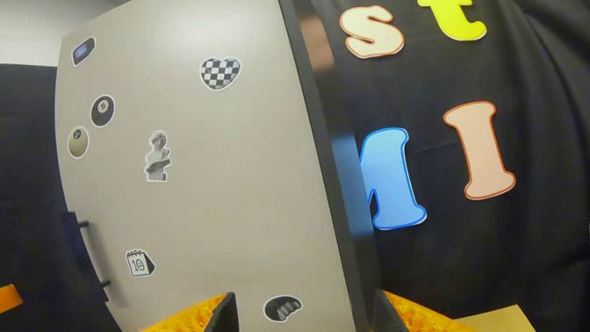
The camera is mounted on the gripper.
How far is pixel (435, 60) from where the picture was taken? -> 732 mm.
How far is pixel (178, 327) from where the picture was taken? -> 98 mm.
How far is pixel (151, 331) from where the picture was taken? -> 90 mm.
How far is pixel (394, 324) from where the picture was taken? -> 101 mm.
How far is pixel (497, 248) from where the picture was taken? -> 628 mm.
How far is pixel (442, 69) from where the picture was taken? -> 723 mm.
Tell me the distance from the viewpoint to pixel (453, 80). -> I'd say 711 mm.
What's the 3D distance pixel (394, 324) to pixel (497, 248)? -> Roughly 777 mm in a straight line.
